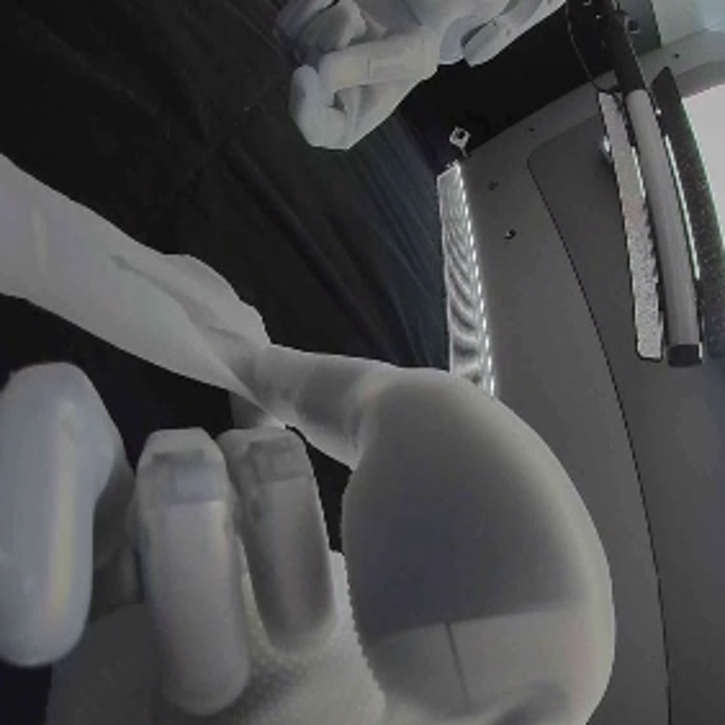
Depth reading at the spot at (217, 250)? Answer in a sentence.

It's roughly 2.3 feet from the lens.

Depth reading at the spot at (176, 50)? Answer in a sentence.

It's roughly 2.3 feet from the lens.

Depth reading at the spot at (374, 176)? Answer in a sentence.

It's roughly 5.2 feet from the lens.

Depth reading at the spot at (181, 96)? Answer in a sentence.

It's roughly 2.3 feet from the lens.

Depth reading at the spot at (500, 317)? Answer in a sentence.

It's roughly 5.8 feet from the lens.

